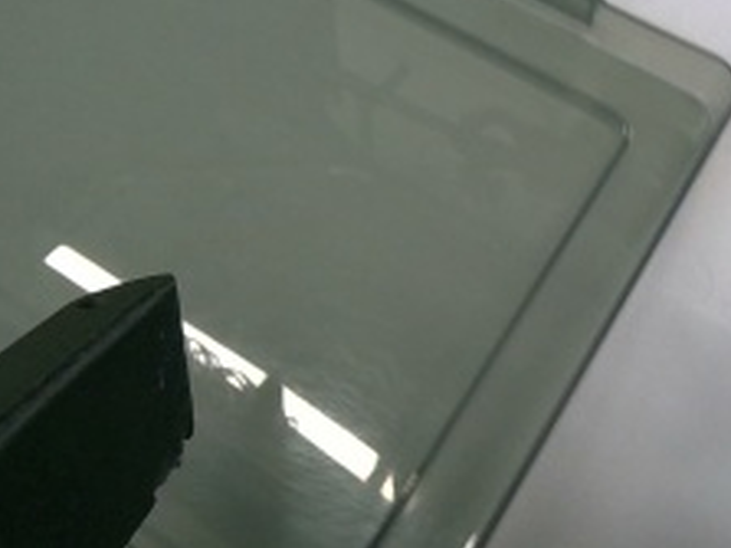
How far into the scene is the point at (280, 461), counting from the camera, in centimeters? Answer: About 13 centimeters
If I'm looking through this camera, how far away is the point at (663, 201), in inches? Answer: About 5 inches
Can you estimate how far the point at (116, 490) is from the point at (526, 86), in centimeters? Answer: About 10 centimeters
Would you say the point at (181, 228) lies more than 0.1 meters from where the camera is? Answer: Yes
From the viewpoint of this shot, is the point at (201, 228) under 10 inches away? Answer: Yes
